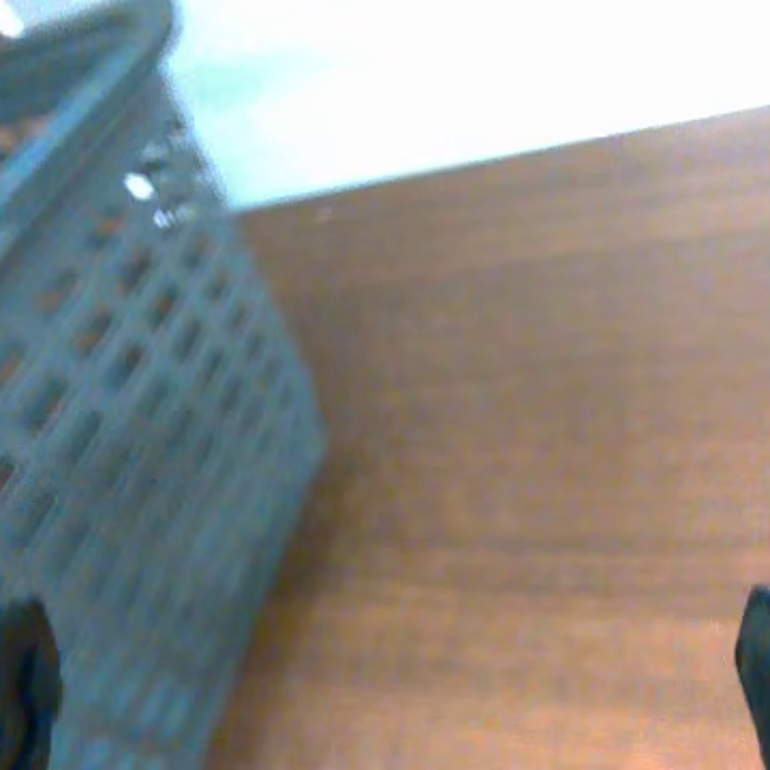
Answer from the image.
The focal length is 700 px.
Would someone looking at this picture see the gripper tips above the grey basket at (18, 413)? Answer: no
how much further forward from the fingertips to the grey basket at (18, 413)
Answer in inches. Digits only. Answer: 5.5
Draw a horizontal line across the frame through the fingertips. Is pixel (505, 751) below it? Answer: yes
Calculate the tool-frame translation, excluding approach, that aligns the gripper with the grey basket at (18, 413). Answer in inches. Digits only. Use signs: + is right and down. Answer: (-5.2, 1.6)
